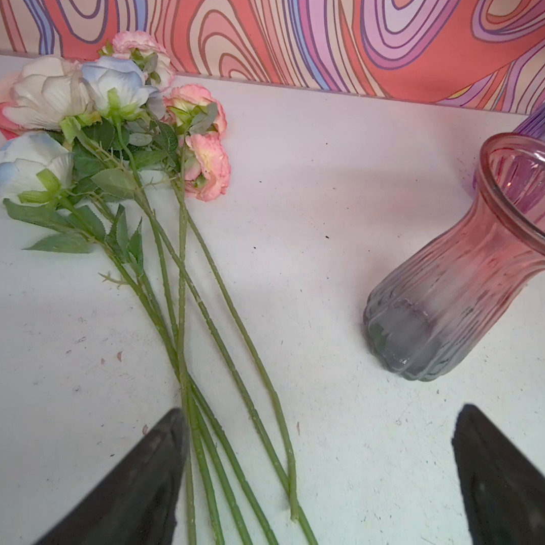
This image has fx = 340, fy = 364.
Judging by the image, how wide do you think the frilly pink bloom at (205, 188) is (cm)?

4.2 centimetres

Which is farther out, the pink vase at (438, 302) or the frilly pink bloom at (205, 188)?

the frilly pink bloom

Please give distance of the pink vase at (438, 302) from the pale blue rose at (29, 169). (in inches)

15.0 inches

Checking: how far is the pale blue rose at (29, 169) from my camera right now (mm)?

315 millimetres

